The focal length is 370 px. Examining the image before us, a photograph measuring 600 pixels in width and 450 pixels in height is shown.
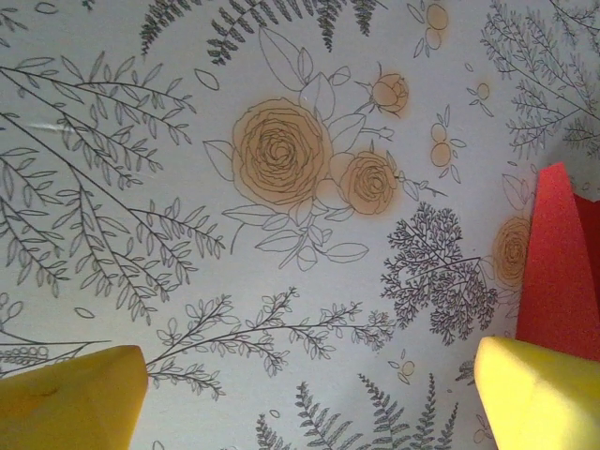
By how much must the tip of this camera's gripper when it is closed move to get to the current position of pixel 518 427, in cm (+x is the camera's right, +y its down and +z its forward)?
(4.4, 0.9, -1.7)

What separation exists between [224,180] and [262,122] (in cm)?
2.5

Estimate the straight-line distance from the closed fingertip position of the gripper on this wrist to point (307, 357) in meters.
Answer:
0.058

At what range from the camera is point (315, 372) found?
0.494ft

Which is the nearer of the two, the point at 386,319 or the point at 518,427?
the point at 518,427

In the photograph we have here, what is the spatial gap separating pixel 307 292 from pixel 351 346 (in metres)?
0.034

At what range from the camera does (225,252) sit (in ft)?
0.426

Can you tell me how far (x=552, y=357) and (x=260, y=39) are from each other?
128mm

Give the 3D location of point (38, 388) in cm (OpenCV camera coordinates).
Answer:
(-5.2, 3.2, 7.2)

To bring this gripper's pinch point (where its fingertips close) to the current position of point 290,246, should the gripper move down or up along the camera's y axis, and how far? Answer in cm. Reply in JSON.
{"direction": "up", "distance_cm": 2.6}

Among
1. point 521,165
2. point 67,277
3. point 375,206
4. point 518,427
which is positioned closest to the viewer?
point 518,427

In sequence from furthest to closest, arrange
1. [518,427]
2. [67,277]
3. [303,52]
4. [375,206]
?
[375,206] > [303,52] > [67,277] > [518,427]

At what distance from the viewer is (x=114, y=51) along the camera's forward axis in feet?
0.360

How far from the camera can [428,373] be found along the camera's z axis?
0.589ft

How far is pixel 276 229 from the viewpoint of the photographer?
13.8 centimetres

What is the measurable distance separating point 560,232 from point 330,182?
0.433 ft

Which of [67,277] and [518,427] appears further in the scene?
[67,277]

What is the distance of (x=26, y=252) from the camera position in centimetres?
10.4

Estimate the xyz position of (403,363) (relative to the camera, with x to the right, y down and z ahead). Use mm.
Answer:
(47, 65, 172)

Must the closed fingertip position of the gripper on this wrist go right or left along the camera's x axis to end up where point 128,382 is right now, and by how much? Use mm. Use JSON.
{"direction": "left", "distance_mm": 44}

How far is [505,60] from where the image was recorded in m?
0.186

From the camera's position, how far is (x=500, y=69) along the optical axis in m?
0.184

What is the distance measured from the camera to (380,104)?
154 mm

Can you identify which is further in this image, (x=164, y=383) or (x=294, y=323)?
(x=294, y=323)

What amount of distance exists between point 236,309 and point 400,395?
95 mm

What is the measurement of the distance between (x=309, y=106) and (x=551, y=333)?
6.68 inches

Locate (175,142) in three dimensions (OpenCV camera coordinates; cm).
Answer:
(-4.2, -2.7, 12.0)
